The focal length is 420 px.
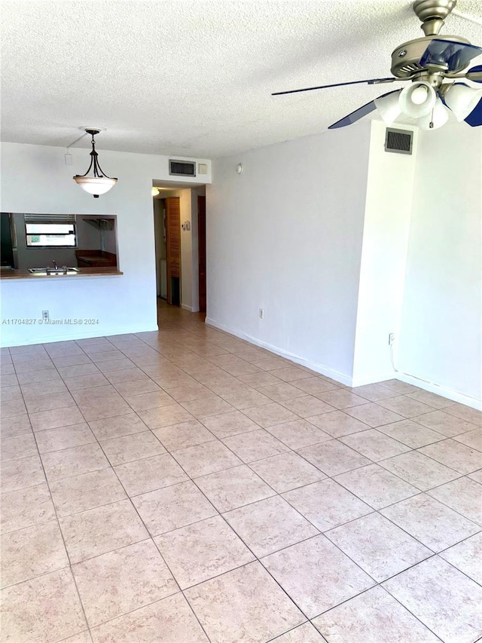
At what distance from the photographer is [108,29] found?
1928 millimetres

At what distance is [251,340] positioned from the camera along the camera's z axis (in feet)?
18.0

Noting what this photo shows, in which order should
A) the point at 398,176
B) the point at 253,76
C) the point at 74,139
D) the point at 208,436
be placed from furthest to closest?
the point at 74,139
the point at 398,176
the point at 208,436
the point at 253,76

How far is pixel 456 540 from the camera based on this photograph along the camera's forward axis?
2.04 m

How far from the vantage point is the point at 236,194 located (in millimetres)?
5441

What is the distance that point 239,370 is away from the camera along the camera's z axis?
4.47m

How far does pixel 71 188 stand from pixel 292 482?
4.43 metres

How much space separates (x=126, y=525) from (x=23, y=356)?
3.32m

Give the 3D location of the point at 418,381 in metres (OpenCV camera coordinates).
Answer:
(1.73, 0.58, 4.05)

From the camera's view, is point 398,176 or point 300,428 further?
point 398,176

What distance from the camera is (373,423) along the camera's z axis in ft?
10.8

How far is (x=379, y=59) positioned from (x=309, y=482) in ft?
7.95

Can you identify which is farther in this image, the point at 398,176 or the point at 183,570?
the point at 398,176

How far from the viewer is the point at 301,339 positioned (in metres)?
4.60

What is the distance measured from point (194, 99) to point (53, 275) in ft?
10.4

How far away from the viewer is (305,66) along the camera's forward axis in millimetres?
2355

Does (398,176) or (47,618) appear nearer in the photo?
(47,618)

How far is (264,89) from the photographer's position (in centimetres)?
274

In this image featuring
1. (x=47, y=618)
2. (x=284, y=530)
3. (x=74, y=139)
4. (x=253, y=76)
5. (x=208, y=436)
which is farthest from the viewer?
(x=74, y=139)

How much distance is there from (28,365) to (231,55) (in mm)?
3697

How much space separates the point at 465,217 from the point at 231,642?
11.1 ft

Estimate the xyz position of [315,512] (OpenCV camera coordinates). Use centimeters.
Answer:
(40, 102, 224)

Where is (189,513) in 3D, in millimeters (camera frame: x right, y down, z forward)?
(-273, 1018, 2203)
